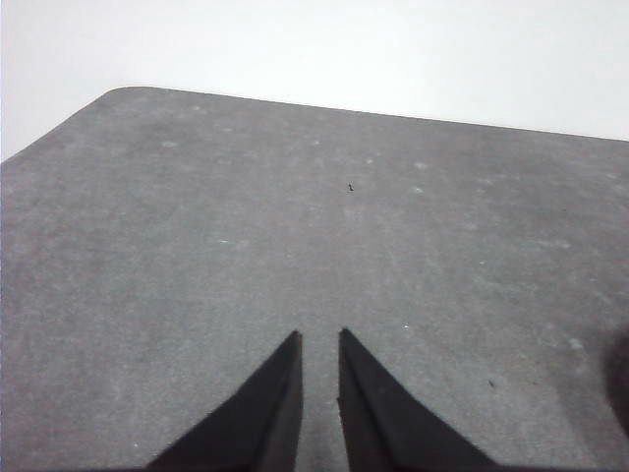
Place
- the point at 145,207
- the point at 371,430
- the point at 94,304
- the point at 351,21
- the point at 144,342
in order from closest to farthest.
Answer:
1. the point at 371,430
2. the point at 144,342
3. the point at 94,304
4. the point at 145,207
5. the point at 351,21

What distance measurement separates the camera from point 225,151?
52.3 cm

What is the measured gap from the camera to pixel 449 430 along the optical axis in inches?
2.96

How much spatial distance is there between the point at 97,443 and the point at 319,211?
0.269 metres

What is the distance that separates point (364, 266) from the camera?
0.363 m

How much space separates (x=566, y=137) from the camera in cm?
72.1

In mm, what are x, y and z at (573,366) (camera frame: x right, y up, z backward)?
(165, -85, -295)

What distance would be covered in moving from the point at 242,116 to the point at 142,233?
317 mm

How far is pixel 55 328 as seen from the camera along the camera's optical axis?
27.2cm

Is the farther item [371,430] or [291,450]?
[291,450]

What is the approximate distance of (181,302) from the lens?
0.997ft

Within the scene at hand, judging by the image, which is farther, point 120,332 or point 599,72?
point 599,72

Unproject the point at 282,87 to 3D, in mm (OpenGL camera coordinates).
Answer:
(-61, 231, -691)

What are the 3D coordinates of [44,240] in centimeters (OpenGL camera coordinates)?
(-21.3, -0.3, -34.5)

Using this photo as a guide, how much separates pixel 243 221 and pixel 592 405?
0.290 meters

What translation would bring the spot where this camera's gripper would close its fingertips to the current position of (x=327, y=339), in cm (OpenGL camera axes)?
(0.3, -3.7, -16.7)

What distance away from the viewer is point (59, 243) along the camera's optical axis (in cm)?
34.5

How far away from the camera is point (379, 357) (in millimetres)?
283

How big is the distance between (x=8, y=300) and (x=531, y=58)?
0.701 m

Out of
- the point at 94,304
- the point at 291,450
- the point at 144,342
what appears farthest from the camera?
the point at 94,304

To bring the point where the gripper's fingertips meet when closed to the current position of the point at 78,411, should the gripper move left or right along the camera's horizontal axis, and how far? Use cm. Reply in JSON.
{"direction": "left", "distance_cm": 12.5}

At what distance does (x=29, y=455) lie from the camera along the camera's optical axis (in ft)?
0.677

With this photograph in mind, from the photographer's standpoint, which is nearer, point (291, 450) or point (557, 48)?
point (291, 450)

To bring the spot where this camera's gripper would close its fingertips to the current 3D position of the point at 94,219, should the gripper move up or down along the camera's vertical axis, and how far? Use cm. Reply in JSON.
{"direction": "up", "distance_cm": 4.4}

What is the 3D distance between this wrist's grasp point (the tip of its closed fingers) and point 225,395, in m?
0.146

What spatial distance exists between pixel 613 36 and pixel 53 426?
0.792m

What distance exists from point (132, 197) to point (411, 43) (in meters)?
0.459
